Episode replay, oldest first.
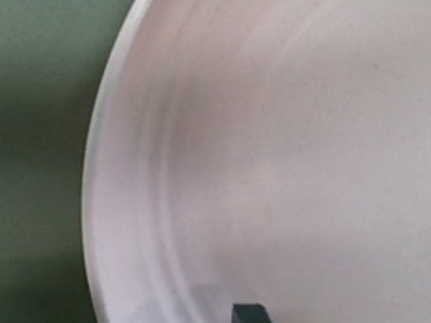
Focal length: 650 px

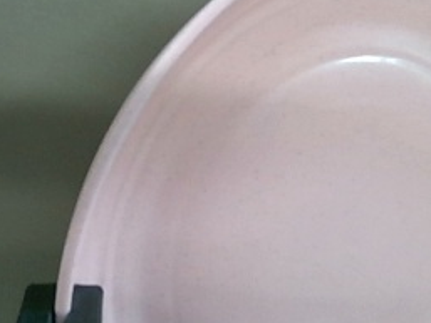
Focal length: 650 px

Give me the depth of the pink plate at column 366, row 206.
0.20 metres
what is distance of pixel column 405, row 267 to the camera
0.21 metres
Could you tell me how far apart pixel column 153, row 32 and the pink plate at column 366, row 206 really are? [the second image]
0.11 metres
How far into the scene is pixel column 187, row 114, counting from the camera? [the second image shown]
0.17 metres
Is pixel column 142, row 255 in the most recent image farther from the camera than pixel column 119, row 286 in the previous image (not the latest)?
yes
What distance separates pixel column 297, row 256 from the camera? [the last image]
0.20 metres
